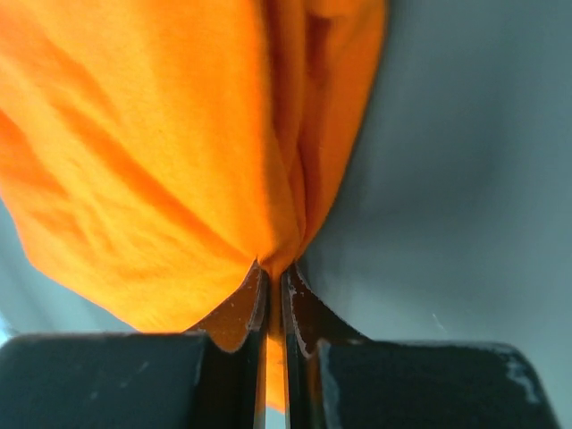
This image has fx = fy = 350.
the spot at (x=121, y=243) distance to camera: 201 mm
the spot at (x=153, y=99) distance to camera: 142 mm
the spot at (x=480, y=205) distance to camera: 101 mm
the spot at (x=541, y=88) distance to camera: 81 mm
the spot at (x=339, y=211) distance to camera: 129 mm
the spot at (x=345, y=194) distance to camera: 124 mm
